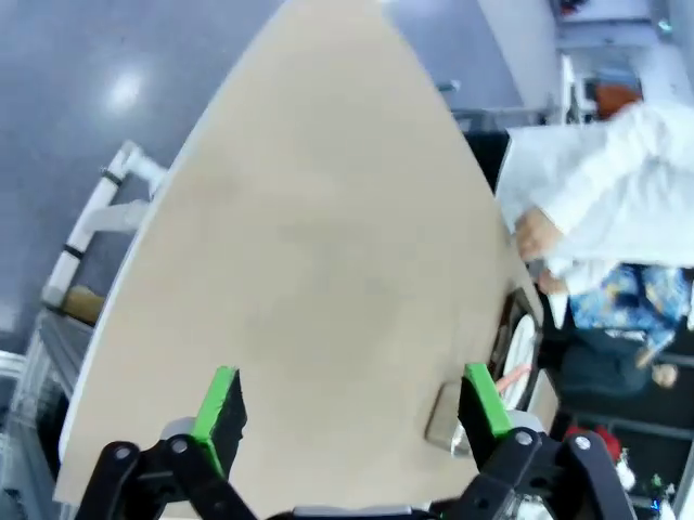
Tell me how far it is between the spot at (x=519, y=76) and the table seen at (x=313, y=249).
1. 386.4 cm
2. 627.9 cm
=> 1
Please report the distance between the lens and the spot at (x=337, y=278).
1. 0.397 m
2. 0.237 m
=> 1
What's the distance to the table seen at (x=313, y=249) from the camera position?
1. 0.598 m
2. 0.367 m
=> 2
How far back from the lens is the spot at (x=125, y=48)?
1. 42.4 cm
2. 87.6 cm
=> 2
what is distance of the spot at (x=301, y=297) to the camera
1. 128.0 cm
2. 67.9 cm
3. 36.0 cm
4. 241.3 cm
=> 3
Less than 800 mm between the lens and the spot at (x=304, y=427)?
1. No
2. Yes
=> 2
